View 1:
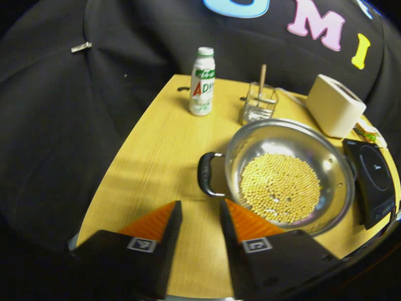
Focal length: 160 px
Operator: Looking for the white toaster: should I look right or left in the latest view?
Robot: Right.
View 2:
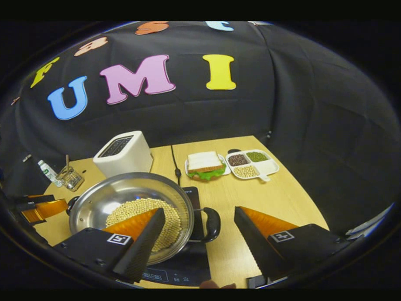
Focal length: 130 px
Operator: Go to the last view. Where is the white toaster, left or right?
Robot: Left.
